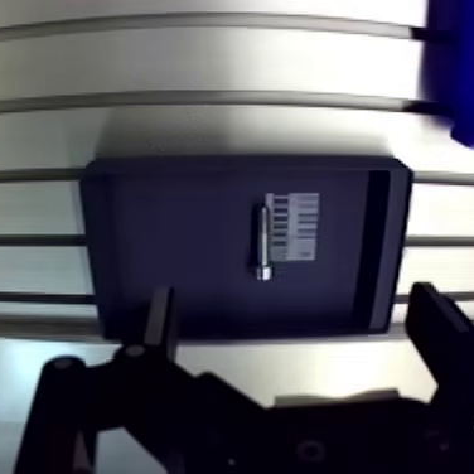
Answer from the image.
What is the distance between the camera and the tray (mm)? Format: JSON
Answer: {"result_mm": 333}
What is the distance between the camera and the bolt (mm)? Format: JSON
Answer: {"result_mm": 322}
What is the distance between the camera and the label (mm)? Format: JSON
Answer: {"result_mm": 328}
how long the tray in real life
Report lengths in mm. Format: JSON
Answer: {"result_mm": 209}
